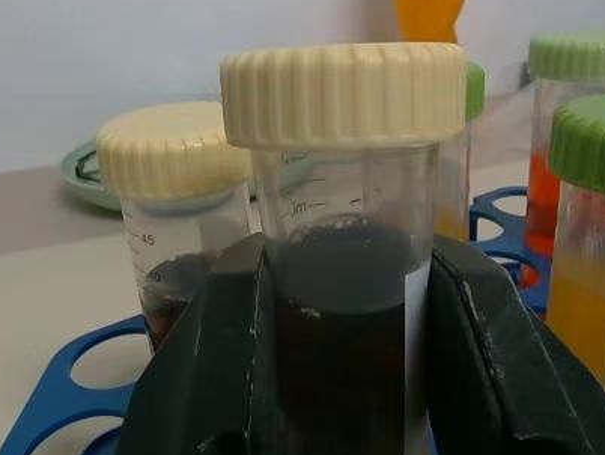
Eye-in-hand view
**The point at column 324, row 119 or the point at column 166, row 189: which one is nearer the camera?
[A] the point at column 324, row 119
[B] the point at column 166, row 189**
A

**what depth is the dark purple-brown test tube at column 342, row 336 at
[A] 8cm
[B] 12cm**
A

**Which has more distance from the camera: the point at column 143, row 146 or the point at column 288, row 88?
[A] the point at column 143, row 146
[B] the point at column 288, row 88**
A

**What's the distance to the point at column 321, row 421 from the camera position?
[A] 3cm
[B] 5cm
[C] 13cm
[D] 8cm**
D

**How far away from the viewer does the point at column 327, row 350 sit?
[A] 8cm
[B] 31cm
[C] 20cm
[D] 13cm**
A

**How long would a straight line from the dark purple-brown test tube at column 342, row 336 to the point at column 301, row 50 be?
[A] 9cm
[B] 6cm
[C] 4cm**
C

